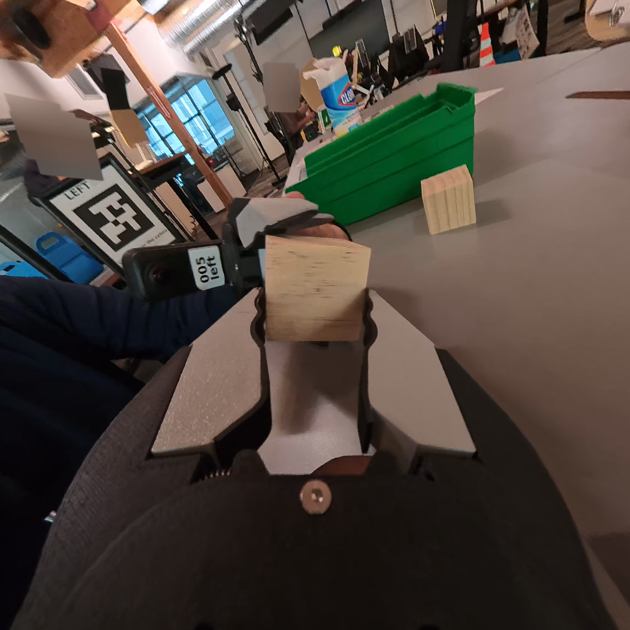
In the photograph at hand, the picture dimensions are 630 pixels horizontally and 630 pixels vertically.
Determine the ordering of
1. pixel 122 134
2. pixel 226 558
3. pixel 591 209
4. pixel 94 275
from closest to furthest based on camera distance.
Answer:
pixel 226 558, pixel 591 209, pixel 94 275, pixel 122 134

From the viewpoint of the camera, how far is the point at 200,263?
245mm

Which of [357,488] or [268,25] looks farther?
[268,25]

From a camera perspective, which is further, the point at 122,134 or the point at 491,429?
the point at 122,134

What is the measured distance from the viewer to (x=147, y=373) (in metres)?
2.140

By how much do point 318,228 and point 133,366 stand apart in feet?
8.387

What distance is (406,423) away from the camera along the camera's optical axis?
0.220ft

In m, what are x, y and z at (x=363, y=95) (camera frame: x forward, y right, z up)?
(1.938, 0.352, 1.608)

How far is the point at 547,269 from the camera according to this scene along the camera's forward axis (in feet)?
0.726

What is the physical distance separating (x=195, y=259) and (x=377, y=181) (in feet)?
1.012

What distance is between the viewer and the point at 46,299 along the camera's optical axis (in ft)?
1.124

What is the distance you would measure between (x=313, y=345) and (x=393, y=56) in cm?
660.1

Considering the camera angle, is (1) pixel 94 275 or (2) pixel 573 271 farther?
(1) pixel 94 275

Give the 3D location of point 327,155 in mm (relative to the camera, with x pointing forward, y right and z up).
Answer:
(568, 26, 343)

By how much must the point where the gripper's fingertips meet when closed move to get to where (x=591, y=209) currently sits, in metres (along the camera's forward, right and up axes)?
(0.093, 0.258, 0.084)

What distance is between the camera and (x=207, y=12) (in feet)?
14.353

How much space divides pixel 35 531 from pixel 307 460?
10.67 inches

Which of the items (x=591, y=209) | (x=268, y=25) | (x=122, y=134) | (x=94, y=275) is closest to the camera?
(x=591, y=209)

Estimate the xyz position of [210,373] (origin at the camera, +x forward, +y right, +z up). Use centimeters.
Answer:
(8.1, -3.2, -1.8)

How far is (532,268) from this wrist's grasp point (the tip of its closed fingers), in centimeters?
20.4

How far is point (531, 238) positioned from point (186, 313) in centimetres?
43.6

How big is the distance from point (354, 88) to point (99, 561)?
2.645m

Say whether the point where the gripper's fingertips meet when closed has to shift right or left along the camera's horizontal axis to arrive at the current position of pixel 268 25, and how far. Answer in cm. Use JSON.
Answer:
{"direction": "left", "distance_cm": 22.6}

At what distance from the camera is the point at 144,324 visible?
39.7 centimetres

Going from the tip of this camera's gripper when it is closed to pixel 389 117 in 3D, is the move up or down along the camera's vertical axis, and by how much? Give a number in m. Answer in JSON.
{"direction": "up", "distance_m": 0.369}

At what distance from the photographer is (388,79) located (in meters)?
4.567

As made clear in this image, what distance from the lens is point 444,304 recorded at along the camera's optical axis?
24.3 cm
